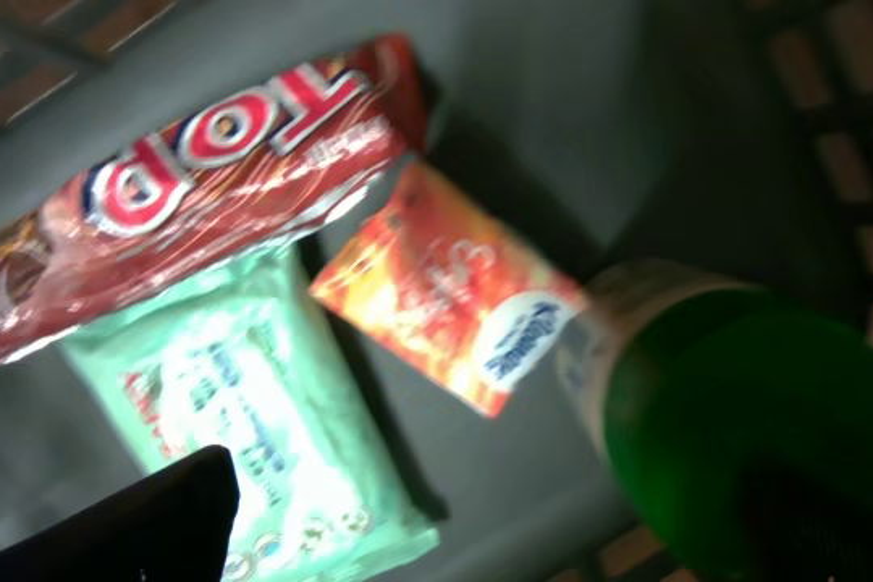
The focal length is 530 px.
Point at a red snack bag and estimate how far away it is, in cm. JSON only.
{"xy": [243, 177], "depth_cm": 15.2}
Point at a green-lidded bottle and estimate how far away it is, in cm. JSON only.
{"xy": [721, 382], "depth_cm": 11.6}
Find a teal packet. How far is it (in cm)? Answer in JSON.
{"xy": [210, 366], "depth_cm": 17.1}
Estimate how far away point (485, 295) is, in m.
0.163
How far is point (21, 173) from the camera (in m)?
0.168
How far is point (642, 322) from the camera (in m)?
0.136
